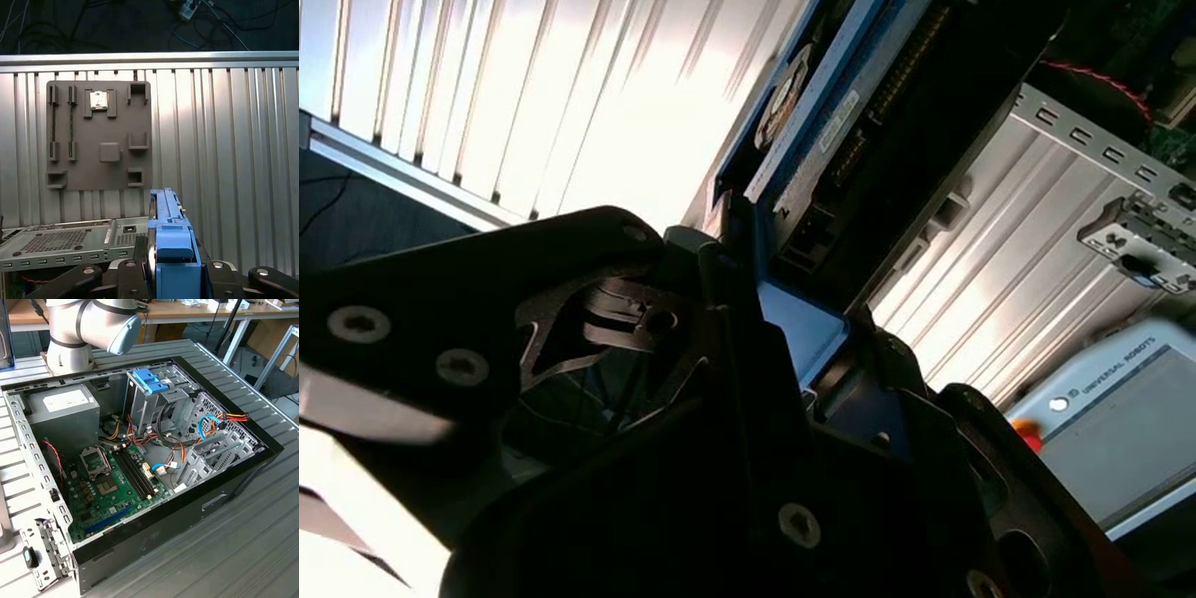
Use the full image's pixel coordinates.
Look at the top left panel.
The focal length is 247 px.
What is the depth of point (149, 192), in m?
0.503
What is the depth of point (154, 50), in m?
1.364
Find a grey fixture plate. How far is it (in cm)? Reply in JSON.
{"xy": [98, 134], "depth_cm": 48.8}
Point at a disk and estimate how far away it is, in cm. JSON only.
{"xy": [168, 239], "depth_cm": 11.6}
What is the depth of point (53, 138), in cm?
47.6
